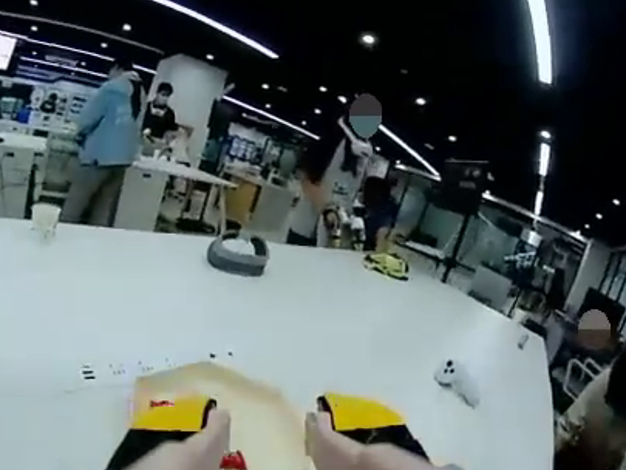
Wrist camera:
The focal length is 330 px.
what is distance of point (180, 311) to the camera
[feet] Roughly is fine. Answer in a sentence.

I'd say 2 ft.

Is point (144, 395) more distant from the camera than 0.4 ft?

yes

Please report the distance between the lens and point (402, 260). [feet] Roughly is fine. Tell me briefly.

5 ft.

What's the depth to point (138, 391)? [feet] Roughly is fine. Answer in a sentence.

That's 1 ft.

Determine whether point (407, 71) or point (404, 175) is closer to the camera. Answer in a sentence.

I'd say point (407, 71).

